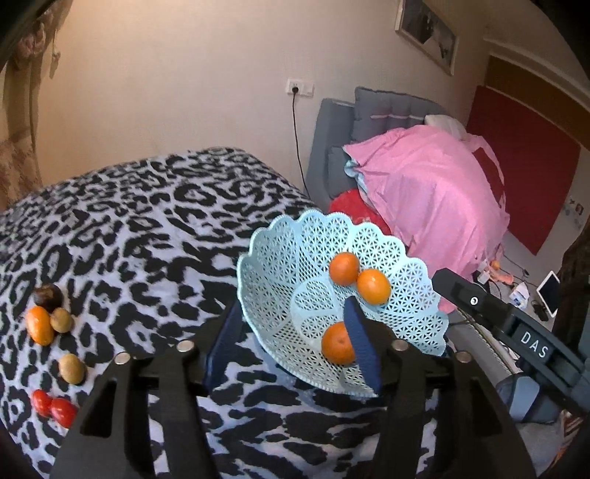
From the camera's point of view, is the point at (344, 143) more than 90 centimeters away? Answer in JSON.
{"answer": true}
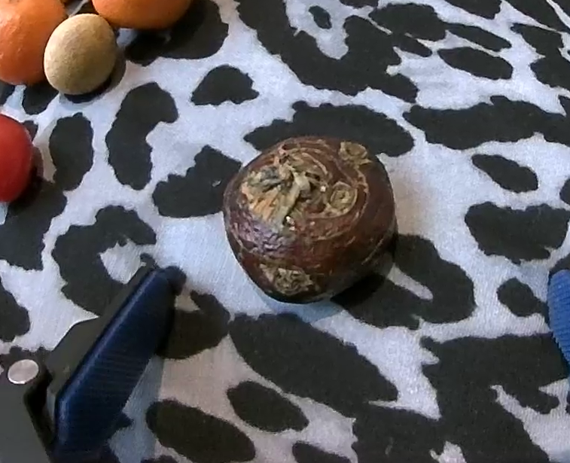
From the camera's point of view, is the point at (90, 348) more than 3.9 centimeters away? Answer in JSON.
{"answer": true}
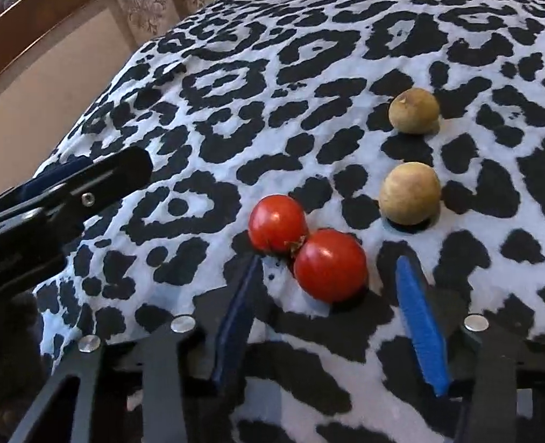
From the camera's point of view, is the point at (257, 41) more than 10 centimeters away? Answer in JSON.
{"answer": true}
